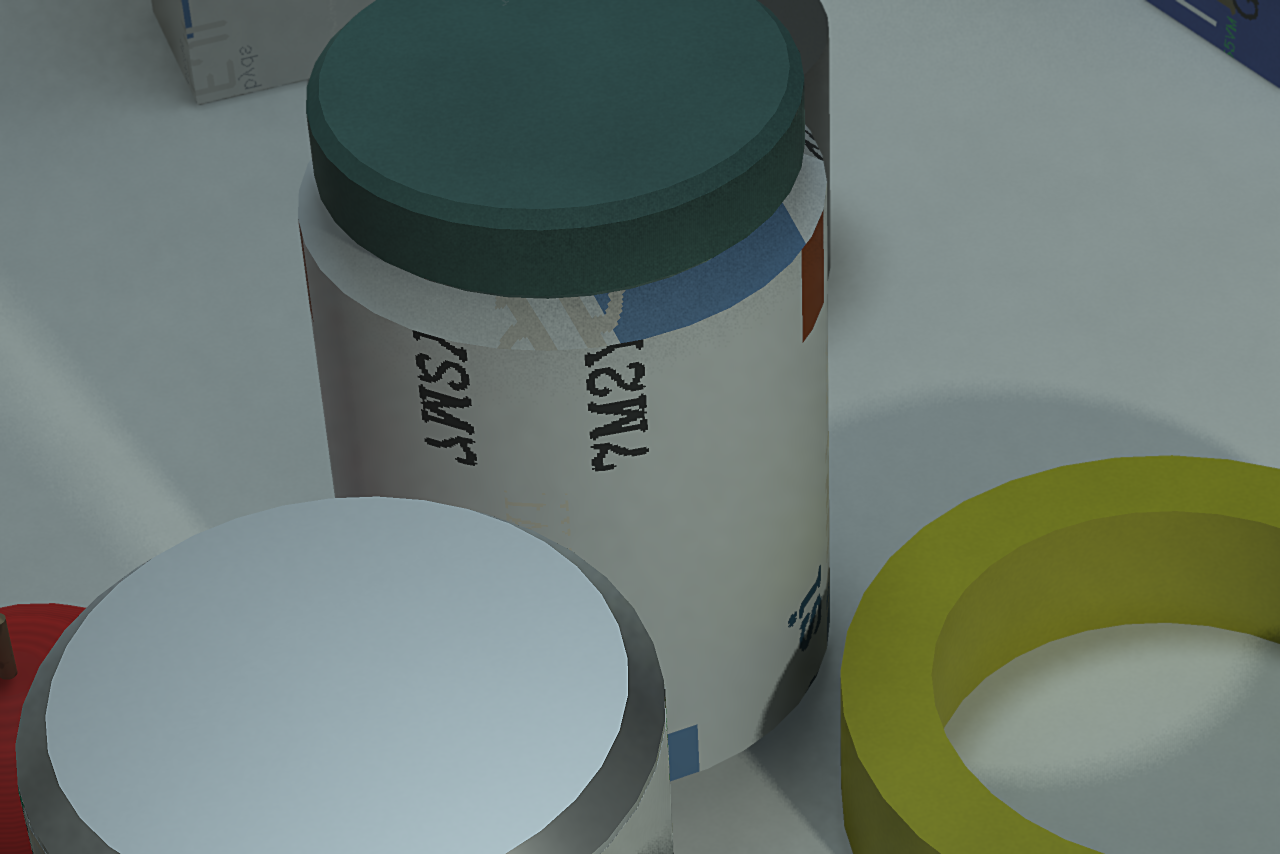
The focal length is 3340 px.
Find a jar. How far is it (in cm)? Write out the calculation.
Location: (591, 312)
Endpoints: (321, 391), (827, 388)
Apparent size = √((827 − 321)² + (391 − 388)²) = 506 px
Physical size ≈ 7.4 cm
Distance = focal length × physical size / apparent size = 3340 × 7.4 / 506 = 48.8 cm
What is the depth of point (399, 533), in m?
0.398
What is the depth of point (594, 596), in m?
0.388
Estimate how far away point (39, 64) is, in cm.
68.1
